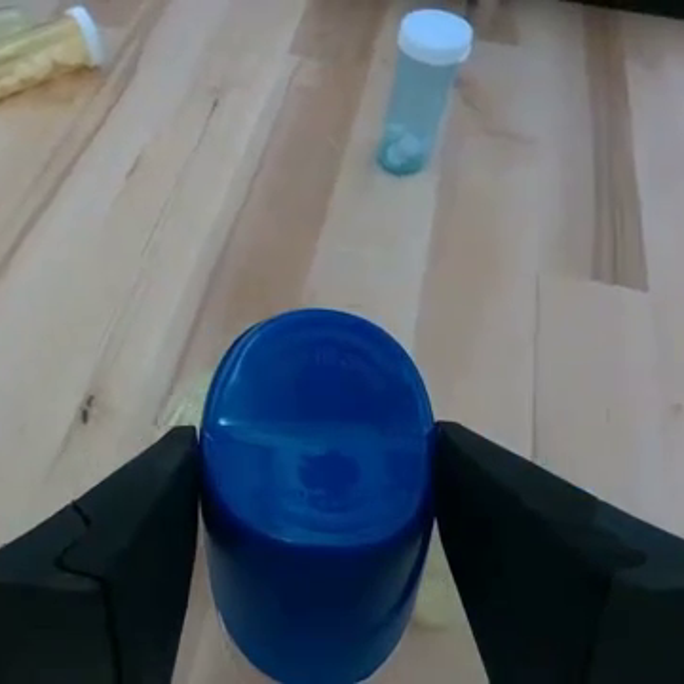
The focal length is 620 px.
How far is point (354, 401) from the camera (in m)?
0.103
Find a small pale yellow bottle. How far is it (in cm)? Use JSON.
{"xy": [56, 48], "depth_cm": 29.8}
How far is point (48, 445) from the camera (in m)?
0.199
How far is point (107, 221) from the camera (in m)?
0.253
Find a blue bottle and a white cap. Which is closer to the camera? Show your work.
Blue bottle: pixel (318, 420), depth ~ 10.2 cm
White cap: pixel (436, 35), depth ~ 22.9 cm
Compare the depths: 10.2 < 22.9
Closer: blue bottle
